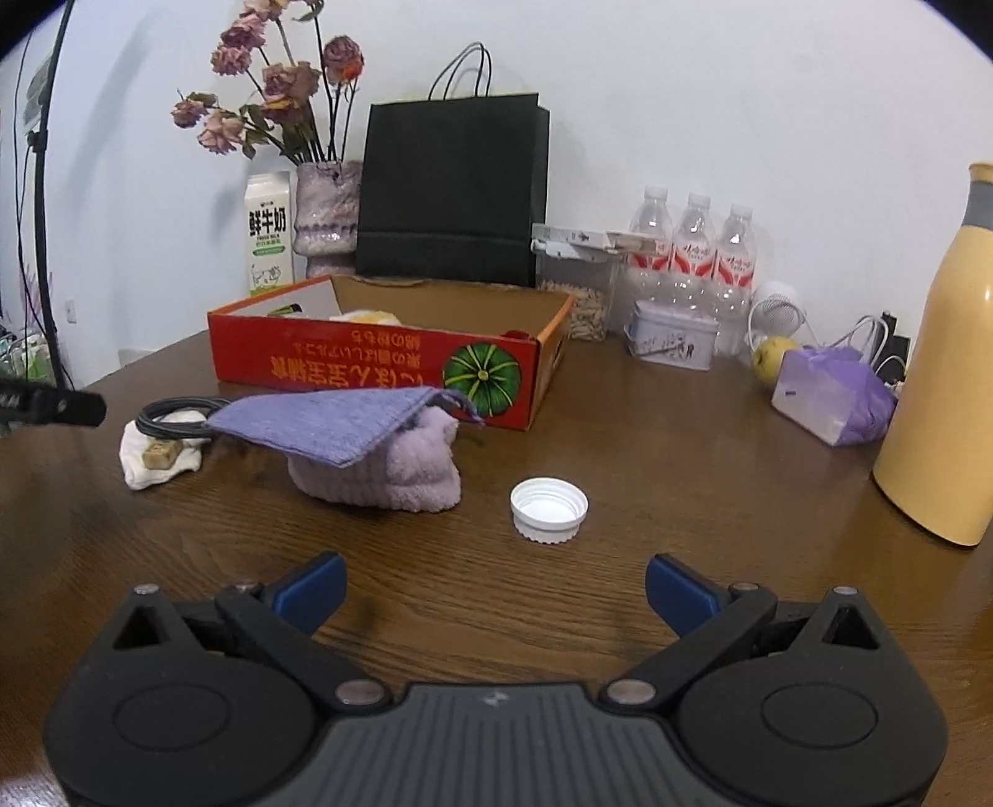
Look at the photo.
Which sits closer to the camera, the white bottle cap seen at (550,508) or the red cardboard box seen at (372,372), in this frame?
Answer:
The white bottle cap is closer.
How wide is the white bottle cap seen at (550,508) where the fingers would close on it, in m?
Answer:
That'd be about 0.04 metres.
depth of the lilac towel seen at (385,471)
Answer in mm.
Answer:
That's 230 millimetres.
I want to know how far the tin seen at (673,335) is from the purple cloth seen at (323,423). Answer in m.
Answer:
It's about 0.45 metres.
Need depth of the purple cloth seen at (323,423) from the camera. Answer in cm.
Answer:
Approximately 21 centimetres.
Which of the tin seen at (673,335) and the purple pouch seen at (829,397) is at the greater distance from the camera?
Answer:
The more distant is the tin.
